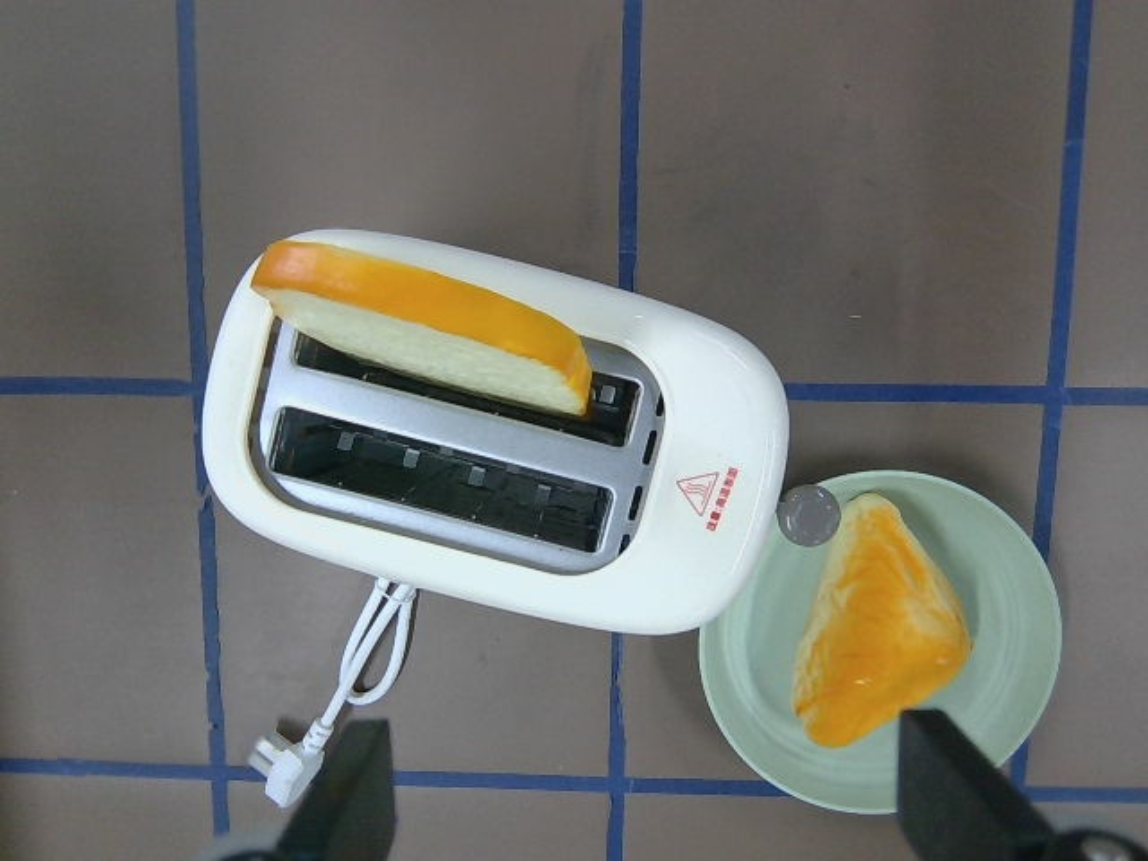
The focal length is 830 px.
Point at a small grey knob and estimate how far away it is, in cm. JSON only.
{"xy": [808, 510], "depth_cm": 32.9}
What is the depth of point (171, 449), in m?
0.49
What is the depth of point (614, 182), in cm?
45.8
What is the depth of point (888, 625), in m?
0.43
